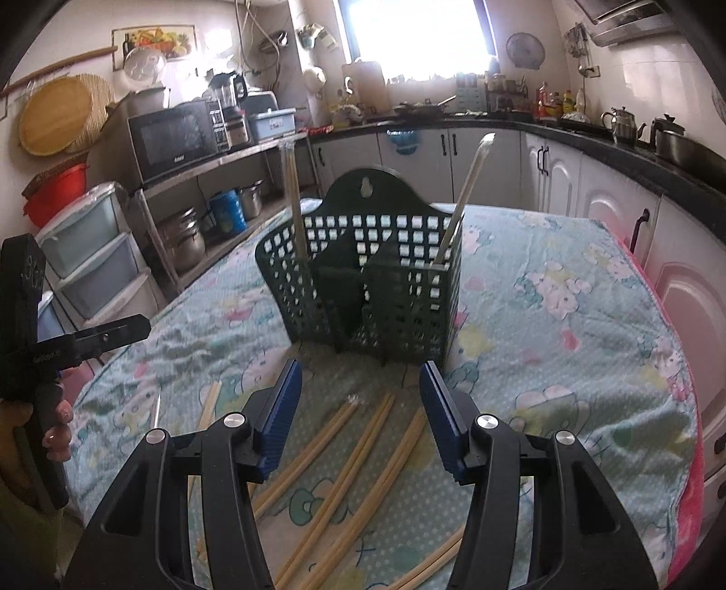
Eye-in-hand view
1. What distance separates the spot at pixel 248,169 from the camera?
~1.585 metres
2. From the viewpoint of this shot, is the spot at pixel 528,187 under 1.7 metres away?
yes
